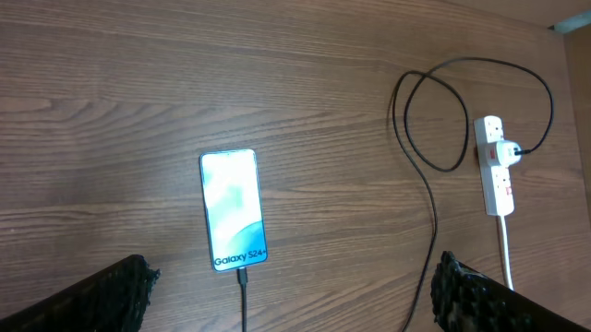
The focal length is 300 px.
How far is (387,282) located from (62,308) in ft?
1.697

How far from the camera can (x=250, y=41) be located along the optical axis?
1.473ft

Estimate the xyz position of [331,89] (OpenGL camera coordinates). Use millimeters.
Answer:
(59, 127, -499)

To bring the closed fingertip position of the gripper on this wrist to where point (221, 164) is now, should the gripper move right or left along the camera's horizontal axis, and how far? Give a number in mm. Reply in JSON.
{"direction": "left", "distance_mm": 100}

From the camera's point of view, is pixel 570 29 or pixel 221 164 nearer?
pixel 221 164

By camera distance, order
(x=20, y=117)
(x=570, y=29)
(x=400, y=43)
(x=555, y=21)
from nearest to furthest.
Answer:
(x=20, y=117) < (x=400, y=43) < (x=555, y=21) < (x=570, y=29)

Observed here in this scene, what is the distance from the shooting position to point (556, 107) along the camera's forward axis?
77.8 centimetres

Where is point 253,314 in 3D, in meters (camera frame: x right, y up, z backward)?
(-0.059, -0.203, -0.411)

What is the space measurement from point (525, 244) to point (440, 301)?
0.758 meters

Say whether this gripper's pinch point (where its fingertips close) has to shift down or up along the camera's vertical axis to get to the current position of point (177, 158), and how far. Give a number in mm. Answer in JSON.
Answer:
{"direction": "up", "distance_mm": 45}

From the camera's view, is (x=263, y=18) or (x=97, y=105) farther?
(x=263, y=18)

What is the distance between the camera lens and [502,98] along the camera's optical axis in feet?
2.255

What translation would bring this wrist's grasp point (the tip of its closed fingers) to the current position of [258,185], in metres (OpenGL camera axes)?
(-0.053, 0.006, -0.331)

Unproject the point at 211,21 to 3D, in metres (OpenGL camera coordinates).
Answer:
(-0.121, 0.208, -0.428)

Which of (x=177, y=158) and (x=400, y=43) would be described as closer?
(x=177, y=158)

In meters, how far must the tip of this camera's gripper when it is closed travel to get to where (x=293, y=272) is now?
0.366

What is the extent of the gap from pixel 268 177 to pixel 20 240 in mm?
289

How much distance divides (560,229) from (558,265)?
0.087m

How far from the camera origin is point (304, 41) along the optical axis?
0.486m

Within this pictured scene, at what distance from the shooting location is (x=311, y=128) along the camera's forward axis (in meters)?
0.476

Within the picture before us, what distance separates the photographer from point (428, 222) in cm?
55.8

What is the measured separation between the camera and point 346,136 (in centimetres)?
50.1

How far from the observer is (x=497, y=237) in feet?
2.079

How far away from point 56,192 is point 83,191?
2.5 cm

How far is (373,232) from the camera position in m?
0.505

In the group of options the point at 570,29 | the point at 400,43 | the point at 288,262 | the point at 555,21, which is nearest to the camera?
the point at 288,262

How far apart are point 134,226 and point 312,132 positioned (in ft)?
0.920
